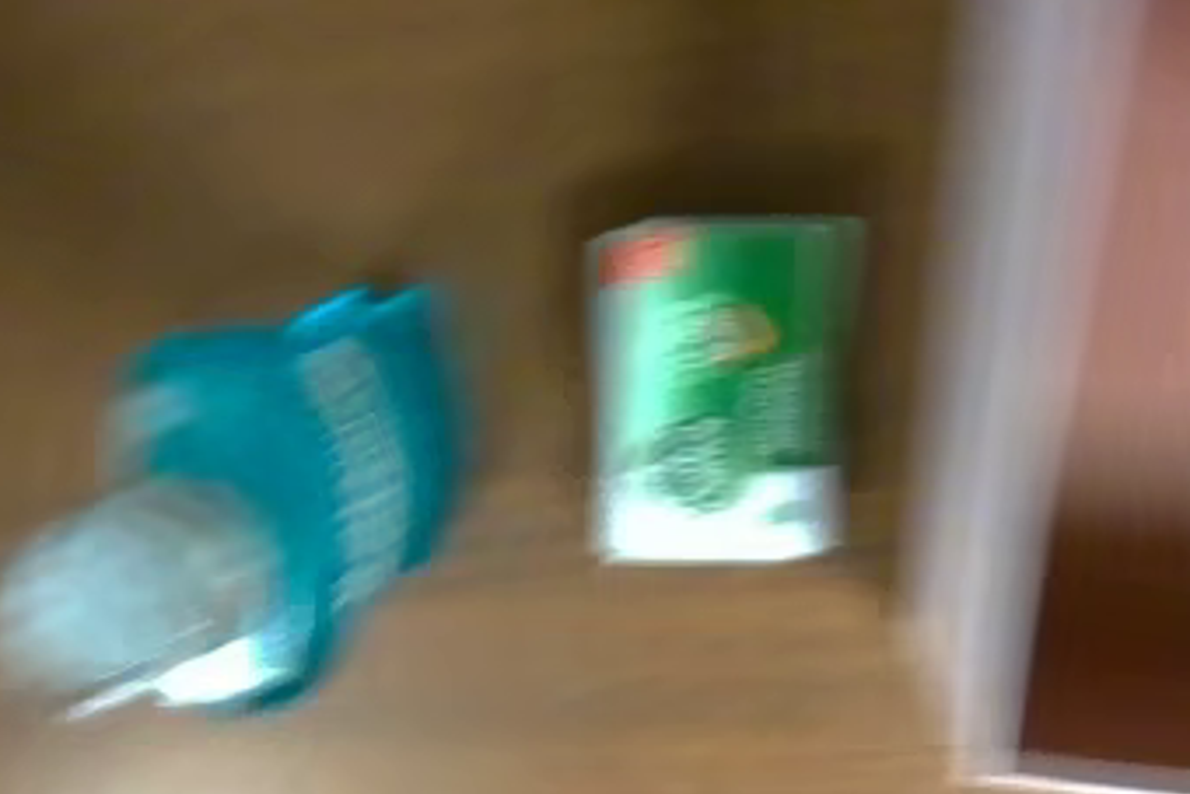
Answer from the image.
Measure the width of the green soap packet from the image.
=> My estimate is 66 mm.
